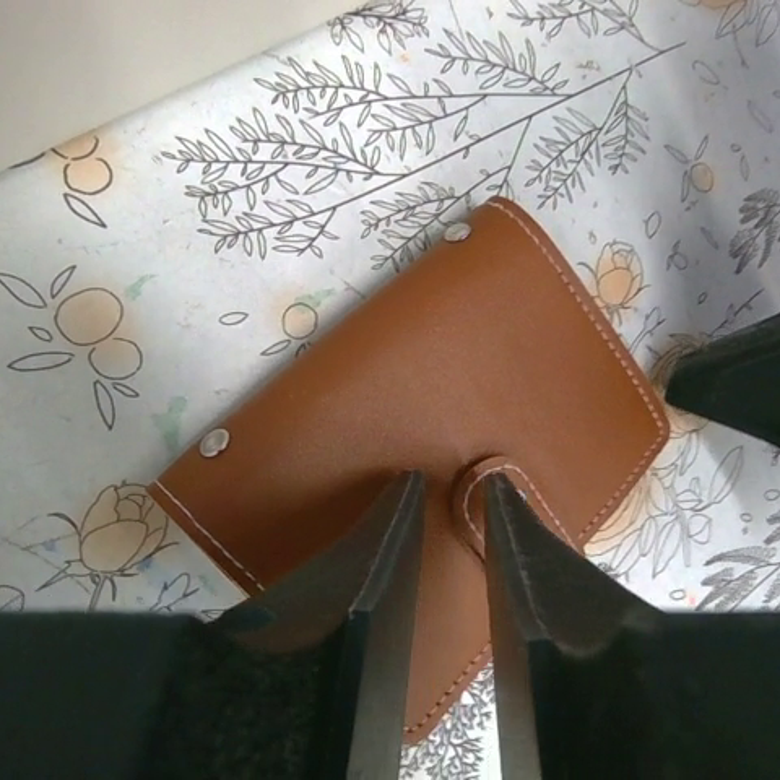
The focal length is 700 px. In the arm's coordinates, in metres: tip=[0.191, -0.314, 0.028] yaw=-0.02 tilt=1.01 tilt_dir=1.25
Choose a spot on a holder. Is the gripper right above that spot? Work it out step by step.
Holder: at (423, 381)
Spot straight below the gripper: (440, 483)
Gap right in the picture: about -0.004 m
Gap up in the picture: about 0.023 m
Picture right, in the arm's axes = (cos(yaw), sin(yaw)) = (cos(-0.02), sin(-0.02)) = (1.000, -0.020)
Picture up, in the arm's axes = (-sin(yaw), cos(yaw)) = (0.020, 1.000)
Move = gap right * picture right + gap up * picture up = -0.004 * (1.000, -0.020) + 0.023 * (0.020, 1.000) = (-0.004, 0.023) m
New position = tip + move = (0.191, -0.314) + (-0.004, 0.023) = (0.187, -0.291) m
Distance to move = sqrt((-0.004)^2 + 0.023^2) = 0.023 m
Lined up (within 0.02 m)? 0.023 >= 0.02, so no
